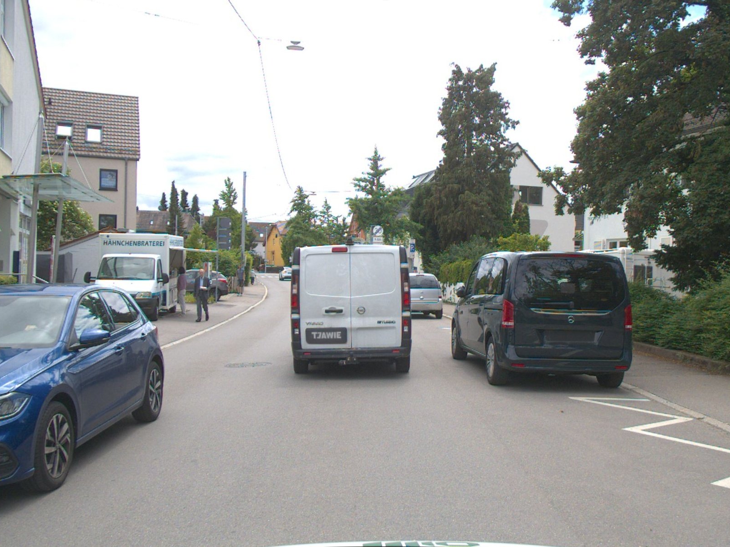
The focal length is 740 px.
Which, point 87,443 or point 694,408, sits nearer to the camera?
point 87,443

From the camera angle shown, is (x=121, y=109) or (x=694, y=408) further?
(x=121, y=109)

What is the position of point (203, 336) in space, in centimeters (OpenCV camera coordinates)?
(-428, 160, 1963)

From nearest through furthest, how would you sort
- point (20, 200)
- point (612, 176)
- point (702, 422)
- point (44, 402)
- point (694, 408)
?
point (44, 402) < point (702, 422) < point (694, 408) < point (612, 176) < point (20, 200)

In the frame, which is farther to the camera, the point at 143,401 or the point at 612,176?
the point at 612,176

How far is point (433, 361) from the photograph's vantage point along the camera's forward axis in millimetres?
13129

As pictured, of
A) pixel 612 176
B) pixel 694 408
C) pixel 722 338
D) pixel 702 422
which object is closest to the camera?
pixel 702 422

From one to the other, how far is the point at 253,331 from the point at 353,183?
871 inches

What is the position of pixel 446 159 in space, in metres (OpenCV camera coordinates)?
(5.02, -6.64, 45.00)

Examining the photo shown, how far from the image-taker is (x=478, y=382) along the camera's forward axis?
10555 millimetres

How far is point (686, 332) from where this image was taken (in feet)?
43.3

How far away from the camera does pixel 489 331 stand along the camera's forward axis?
10.6 meters

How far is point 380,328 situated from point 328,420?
305 cm

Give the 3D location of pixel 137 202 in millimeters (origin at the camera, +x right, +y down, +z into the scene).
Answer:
(-14761, -4402, 48135)

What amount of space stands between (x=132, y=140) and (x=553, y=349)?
145 ft

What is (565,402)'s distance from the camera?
8.89m

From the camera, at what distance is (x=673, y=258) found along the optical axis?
54.9 ft

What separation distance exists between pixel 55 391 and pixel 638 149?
1381 centimetres

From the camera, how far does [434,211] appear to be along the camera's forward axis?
153 feet

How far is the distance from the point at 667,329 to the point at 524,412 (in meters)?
6.77

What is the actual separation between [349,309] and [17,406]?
575cm

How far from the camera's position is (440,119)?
1829 inches

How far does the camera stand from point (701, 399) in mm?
9165
